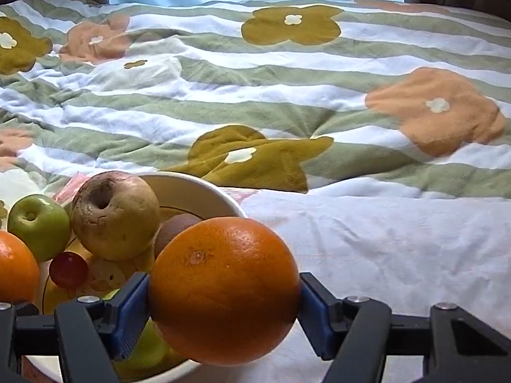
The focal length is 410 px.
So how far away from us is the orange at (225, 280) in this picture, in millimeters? The camera is separated from the orange at (225, 280) by 116 mm.
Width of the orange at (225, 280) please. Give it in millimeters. A grasp on the orange at (225, 280) requires a jaw opening of about 47 mm.
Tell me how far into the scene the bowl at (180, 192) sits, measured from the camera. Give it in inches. From where the picture was taken, the bowl at (180, 192) is about 13.7 in away.
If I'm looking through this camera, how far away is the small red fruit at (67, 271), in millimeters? In this image, the depth of the small red fruit at (67, 271) is roughly 308 mm.
